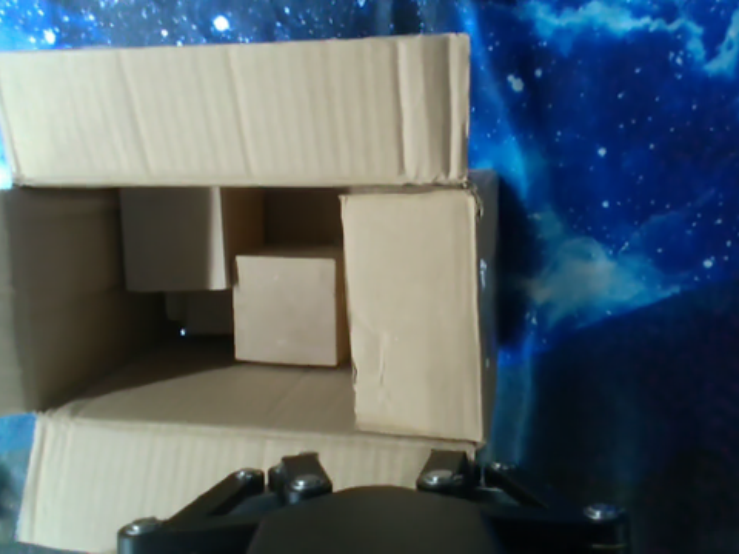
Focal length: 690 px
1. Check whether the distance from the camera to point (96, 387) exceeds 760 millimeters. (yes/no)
no
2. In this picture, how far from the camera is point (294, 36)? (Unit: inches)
16.2 inches
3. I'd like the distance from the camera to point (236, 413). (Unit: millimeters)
324 millimeters
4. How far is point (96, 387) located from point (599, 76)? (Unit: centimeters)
31.3 centimeters
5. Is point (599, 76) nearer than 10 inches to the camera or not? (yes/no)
no
